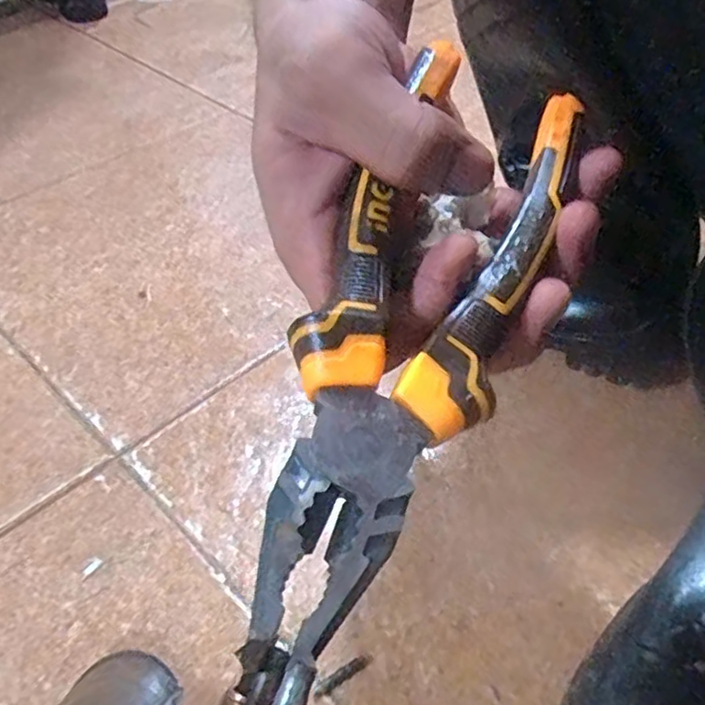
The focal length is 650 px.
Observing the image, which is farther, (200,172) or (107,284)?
(200,172)

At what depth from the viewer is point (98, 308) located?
24.37 inches

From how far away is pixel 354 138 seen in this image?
0.571 ft

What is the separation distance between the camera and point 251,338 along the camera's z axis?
586 millimetres

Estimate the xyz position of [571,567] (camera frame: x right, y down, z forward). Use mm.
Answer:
(144, 141, 419)

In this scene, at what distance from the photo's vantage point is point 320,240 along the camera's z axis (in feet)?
0.619

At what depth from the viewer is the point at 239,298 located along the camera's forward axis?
0.618 m

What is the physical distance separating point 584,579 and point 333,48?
364 millimetres

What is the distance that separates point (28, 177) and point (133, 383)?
15.11 inches

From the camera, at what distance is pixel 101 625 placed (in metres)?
0.413

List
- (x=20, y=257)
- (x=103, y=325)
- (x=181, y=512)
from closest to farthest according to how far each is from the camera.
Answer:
(x=181, y=512)
(x=103, y=325)
(x=20, y=257)

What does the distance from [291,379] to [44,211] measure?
0.387m

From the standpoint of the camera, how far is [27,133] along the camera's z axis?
0.872 metres

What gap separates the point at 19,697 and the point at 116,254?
417mm

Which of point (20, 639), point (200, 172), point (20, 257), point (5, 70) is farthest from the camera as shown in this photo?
point (5, 70)

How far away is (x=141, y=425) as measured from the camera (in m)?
0.518

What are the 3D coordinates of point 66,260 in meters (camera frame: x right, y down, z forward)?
(-0.284, -0.092, 0.673)

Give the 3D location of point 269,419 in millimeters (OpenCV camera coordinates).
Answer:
(-64, 52, 514)

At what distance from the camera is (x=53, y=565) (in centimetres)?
44.3

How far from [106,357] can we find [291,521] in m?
0.467

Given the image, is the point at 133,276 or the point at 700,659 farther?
the point at 133,276

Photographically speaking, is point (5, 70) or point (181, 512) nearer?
point (181, 512)

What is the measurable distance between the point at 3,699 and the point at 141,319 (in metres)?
0.315
